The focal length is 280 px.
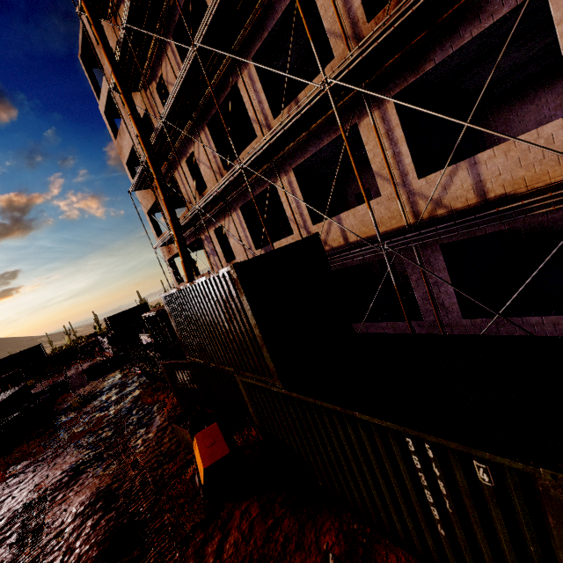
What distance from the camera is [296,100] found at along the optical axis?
918 cm

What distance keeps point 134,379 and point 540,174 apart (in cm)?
2514

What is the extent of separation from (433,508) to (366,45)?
784 cm

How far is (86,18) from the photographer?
59.3 ft

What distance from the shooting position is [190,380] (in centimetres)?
1084

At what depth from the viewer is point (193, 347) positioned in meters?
9.45

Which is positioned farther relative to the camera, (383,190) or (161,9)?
(161,9)

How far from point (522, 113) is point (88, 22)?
26094 millimetres

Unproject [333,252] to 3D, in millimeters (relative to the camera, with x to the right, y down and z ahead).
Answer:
(1845, -1039, 9922)

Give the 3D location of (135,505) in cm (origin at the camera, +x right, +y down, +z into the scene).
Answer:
(-398, 611, 769)

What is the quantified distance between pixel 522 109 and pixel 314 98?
1375 cm

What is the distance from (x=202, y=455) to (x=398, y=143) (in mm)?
9245

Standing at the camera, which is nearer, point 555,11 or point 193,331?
point 555,11

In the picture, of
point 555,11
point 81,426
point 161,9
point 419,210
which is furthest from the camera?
point 81,426

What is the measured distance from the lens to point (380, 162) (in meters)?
7.93

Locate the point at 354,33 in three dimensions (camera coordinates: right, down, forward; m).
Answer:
(1.89, -6.38, 7.26)

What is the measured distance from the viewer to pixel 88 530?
7355 mm

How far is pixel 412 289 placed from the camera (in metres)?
15.5

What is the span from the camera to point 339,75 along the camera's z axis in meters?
6.38

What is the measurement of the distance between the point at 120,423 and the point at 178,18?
18930mm

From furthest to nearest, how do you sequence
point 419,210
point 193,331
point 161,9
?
point 161,9
point 193,331
point 419,210

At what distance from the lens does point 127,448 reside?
11.5 metres

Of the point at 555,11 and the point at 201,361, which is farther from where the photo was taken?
the point at 201,361
